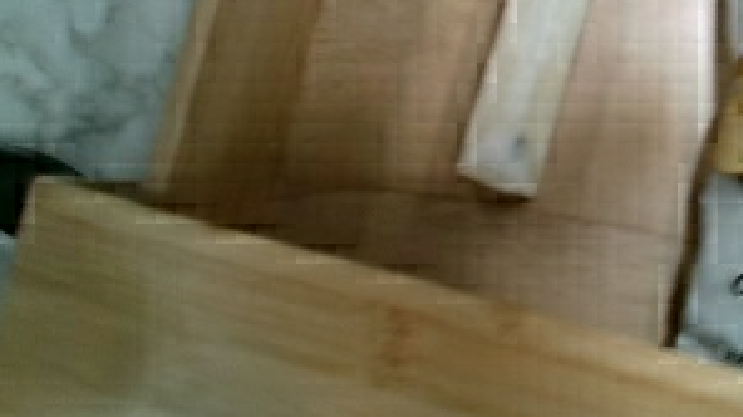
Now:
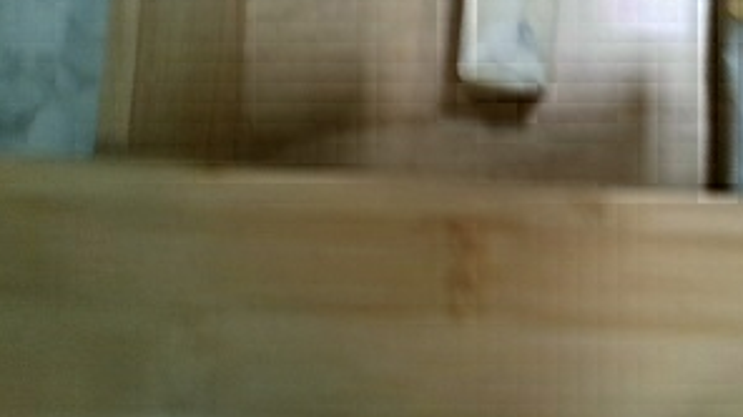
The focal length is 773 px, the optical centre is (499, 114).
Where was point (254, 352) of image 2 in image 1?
[219, 379]
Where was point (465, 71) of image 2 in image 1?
[462, 168]
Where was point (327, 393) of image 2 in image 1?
out of view
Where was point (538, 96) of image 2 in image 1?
[525, 200]
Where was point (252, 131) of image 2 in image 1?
[286, 178]
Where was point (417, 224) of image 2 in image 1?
[366, 305]
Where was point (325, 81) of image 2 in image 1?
[354, 148]
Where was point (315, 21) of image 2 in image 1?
[357, 95]
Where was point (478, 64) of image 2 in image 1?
[477, 162]
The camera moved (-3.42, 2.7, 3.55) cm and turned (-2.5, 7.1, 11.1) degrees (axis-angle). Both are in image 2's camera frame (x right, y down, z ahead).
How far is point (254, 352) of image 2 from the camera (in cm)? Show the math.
In image 1: (219, 379)
Lens distortion: small
Without the rotation = (219, 379) rotated by (2.5, -7.1, -11.1) degrees = (168, 414)
Disparity in x = 168 - 254 = -86 px
Pixels from centre = 168 - 499 = -331 px
Depth = (focal length * move right - pixels from centre * move ahead) / disparity = (773 * (-3.42) - (-331) * 3.55) / (-86) = (-2643.66 - (-1175.05)) / (-86) = -1468.61 / (-86) = 17.1 cm
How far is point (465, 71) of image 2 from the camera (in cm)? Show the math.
In image 1: (462, 168)
Lens distortion: small
Without the rotation = (462, 168) rotated by (2.5, -7.1, -11.1) degrees = (374, 150)
Disparity in x = 374 - 465 = -91 px
Pixels from centre = 374 - 499 = -125 px
Depth = (focal length * move right - pixels from centre * move ahead) / disparity = (773 * (-3.42) - (-125) * 3.55) / (-91) = (-2643.66 - (-443.75)) / (-91) = -2199.91 / (-91) = 24.2 cm
